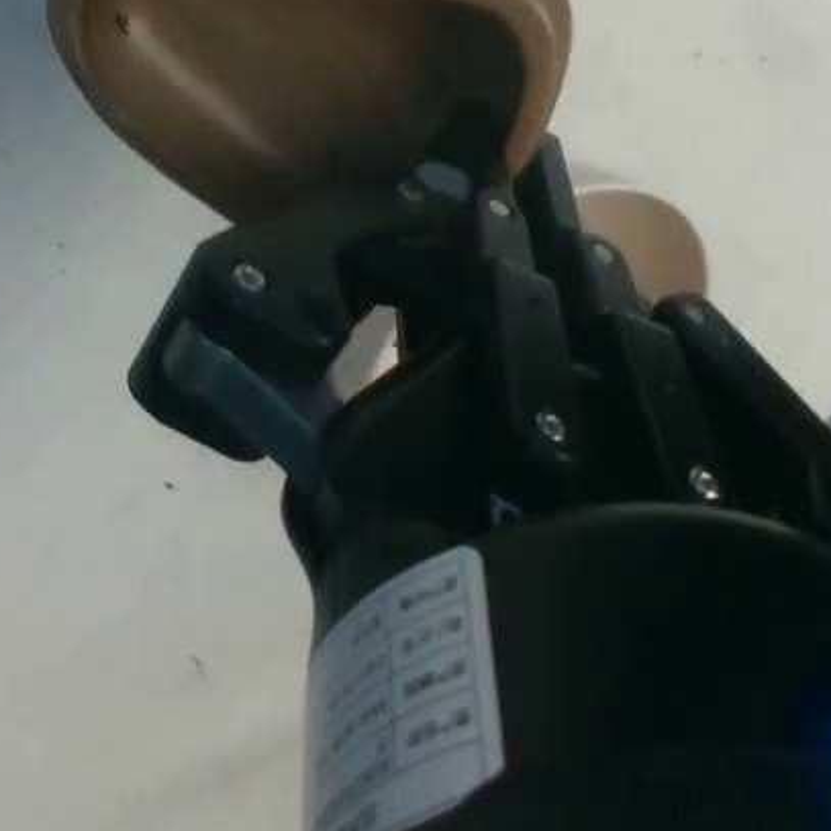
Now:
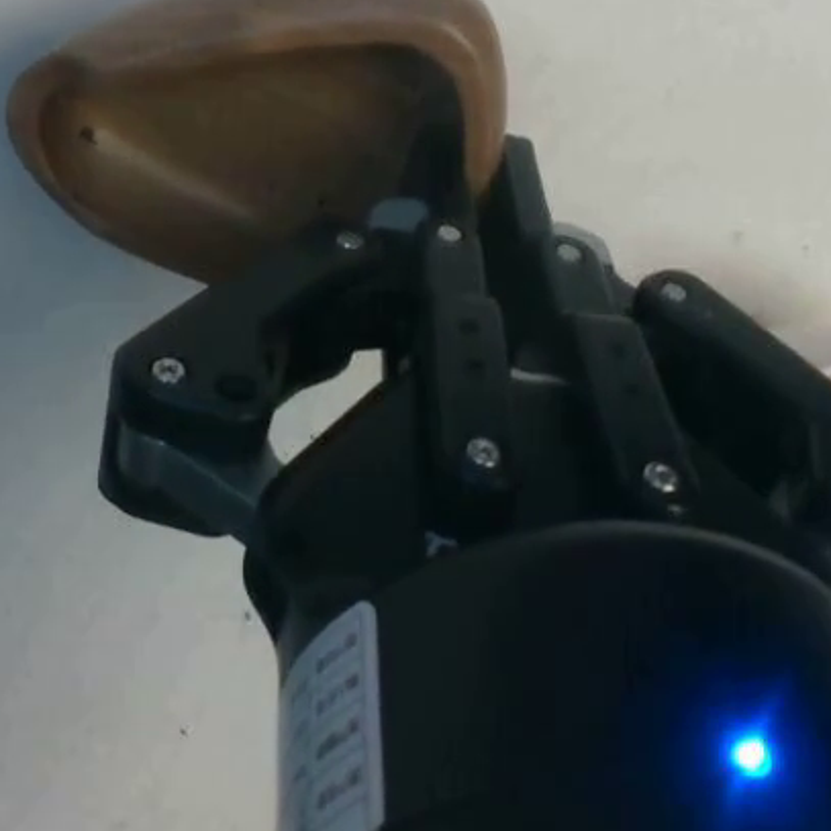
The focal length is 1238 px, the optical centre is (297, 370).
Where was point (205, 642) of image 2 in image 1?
out of view
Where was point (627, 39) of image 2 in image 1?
out of view
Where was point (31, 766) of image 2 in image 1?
out of view
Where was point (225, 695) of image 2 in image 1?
out of view
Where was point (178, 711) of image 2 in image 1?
out of view
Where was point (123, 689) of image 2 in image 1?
out of view
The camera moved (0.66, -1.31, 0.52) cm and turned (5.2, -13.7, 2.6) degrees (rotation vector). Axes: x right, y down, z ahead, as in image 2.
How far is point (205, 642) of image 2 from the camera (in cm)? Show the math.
In image 1: out of view, so can't triangulate
Estimated depth ≈ 36.2 cm
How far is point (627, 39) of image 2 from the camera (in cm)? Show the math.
In image 1: out of view, so can't triangulate
Estimated depth ≈ 29.9 cm
